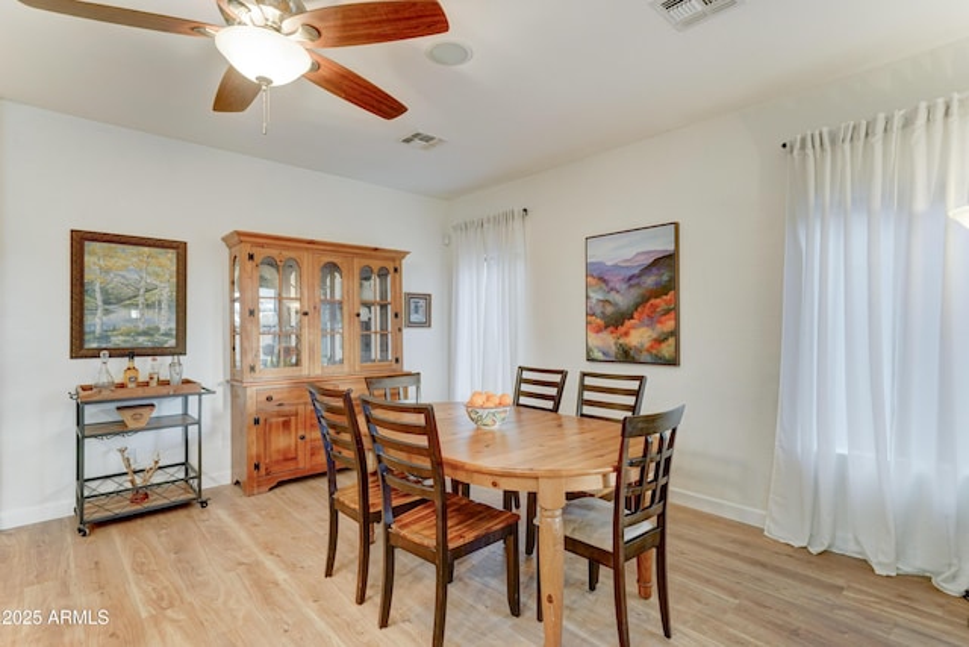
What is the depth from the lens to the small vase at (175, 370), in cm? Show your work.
Edge pixels: (175, 355), (176, 385)
True size across the line of sight ≈ 21.3 cm
Apparent size = √((176 − 175)² + (385 − 355)²) = 30 px
Focal length ≈ 480 px
Depth = focal length × true size ÷ apparent size = 480 × 21.3 ÷ 30 = 340.8 cm
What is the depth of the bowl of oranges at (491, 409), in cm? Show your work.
Edge pixels: (465, 405), (511, 405)
True size across the line of sight ≈ 22.9 cm
Apparent size = 511 − 465 = 46 px
Depth = focal length × true size ÷ apparent size = 480 × 22.9 ÷ 46 = 239.0 cm
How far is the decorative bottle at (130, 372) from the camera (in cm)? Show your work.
Edge pixels: (131, 352), (131, 388)
True size across the line of sight ≈ 24.3 cm
Apparent size = 388 − 352 = 36 px
Depth = focal length × true size ÷ apparent size = 480 × 24.3 ÷ 36 = 324.0 cm
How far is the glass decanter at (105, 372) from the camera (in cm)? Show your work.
Edge pixels: (107, 351), (102, 390)
True size across the line of sight ≈ 26.2 cm
Apparent size = √((107 − 102)² + (390 − 351)²) = 39 px
Depth = focal length × true size ÷ apparent size = 480 × 26.2 ÷ 39 = 322.5 cm
